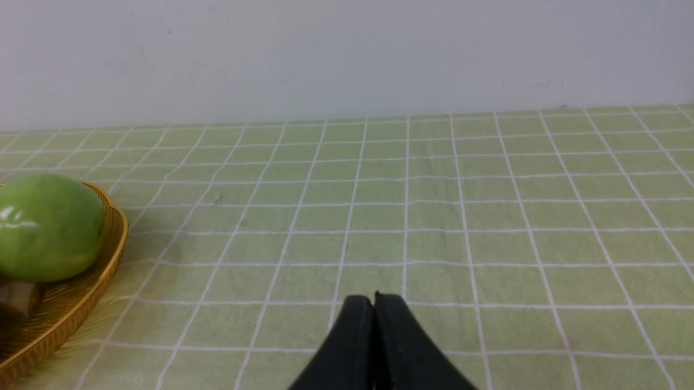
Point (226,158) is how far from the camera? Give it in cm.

53.6 cm

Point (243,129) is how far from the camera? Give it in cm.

59.3 cm

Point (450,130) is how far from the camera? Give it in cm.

54.9 cm

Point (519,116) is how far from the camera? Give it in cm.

56.2 cm

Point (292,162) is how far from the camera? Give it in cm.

51.7 cm

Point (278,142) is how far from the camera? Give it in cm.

55.7 cm

